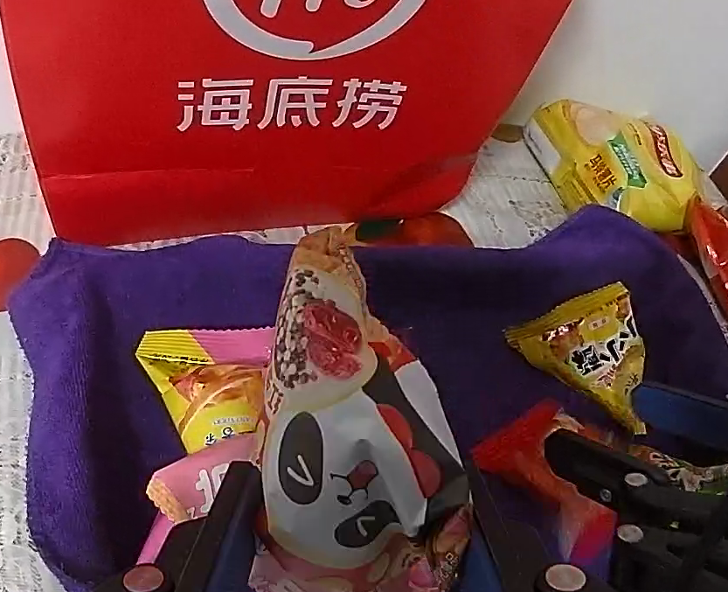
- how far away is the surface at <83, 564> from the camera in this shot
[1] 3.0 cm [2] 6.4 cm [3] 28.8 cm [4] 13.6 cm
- [4]
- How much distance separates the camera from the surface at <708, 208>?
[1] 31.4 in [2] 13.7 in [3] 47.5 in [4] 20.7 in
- [2]
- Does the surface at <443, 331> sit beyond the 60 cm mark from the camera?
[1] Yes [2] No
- [2]
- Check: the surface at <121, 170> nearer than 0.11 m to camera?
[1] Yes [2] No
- [2]
